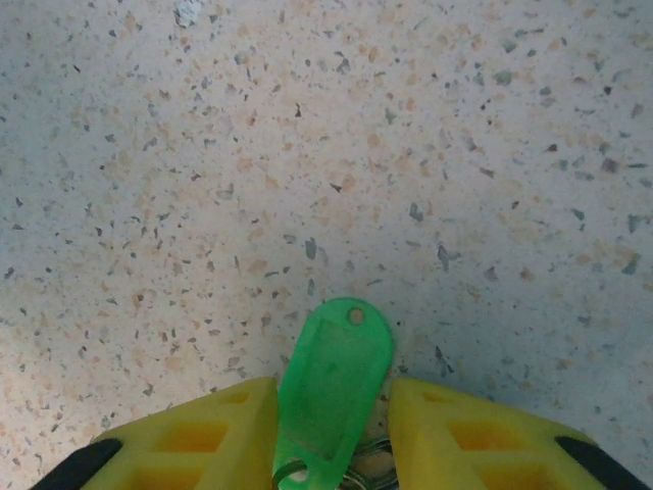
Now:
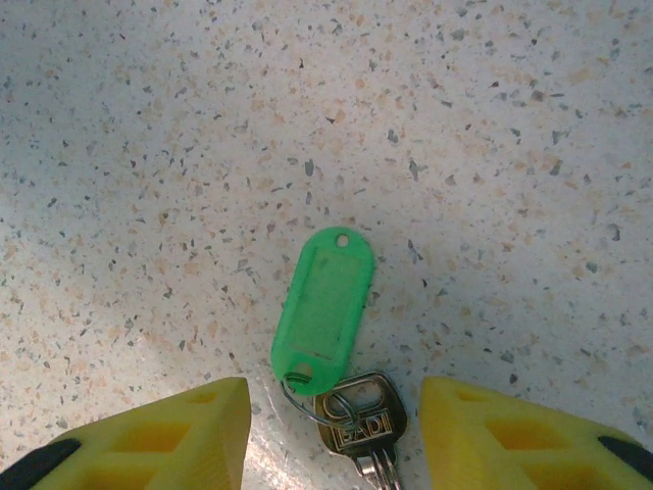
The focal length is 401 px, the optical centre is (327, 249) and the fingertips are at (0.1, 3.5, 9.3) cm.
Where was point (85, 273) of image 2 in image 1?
[52, 359]
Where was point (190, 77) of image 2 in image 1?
[161, 124]
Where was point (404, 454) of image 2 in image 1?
out of view
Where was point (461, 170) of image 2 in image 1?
[505, 262]
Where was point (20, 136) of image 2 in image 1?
out of view
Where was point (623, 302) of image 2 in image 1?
out of view
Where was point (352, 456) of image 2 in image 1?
out of view
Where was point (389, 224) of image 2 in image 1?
[411, 325]
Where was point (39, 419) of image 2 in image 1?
out of view
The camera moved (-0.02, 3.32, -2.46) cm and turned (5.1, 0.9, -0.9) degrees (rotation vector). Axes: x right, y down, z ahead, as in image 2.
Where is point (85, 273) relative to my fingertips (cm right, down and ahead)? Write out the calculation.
In image 1: (52, 359)
Lens distortion: small
Corrected for the turn = (52, 359) rotated by (-5.1, -0.9, 0.9) degrees = (32, 395)
Parallax in y = 395 - 273 = 122 px
Pixels from centre = 395 - 249 = 146 px
Depth = (focal length * move down - pixels from centre * move ahead) / parallax = (401 * 3.32 - 146 * (-2.46)) / 122 = (1331.32 - (-359.16)) / 122 = 1690.48 / 122 = 13.9 cm
Right of the camera = (x - centre x) * depth / focal length = (85 - 327) * 13.9 / 401 = -8.4 cm
Down from the camera = (y - centre y) * depth / focal length = (273 - 249) * 13.9 / 401 = 0.8 cm
Offset = (right, down, depth) - fingertips = (-8.4, 0.8, 13.9) - (0.1, 3.5, 9.3) = (-8.5, -2.7, 4.6) cm
Between the fingers? no
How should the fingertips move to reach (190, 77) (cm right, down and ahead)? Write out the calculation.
In image 1: (161, 124)
Lens distortion: small
Corrected for the turn = (161, 124) rotated by (-5.1, -0.9, 0.9) degrees = (159, 159)
Parallax in y = 159 - 77 = 82 px
Pixels from centre = 159 - 249 = -90 px
Depth = (focal length * move down - pixels from centre * move ahead) / parallax = (401 * 3.32 - (-90) * (-2.46)) / 82 = (1331.32 - 221.4) / 82 = 1109.92 / 82 = 13.5 cm
Right of the camera = (x - centre x) * depth / focal length = (190 - 327) * 13.5 / 401 = -4.6 cm
Down from the camera = (y - centre y) * depth / focal length = (77 - 249) * 13.5 / 401 = -5.8 cm
Offset = (right, down, depth) - fingertips = (-4.6, -5.8, 13.5) - (0.1, 3.5, 9.3) = (-4.7, -9.3, 4.2) cm
Between the fingers? no
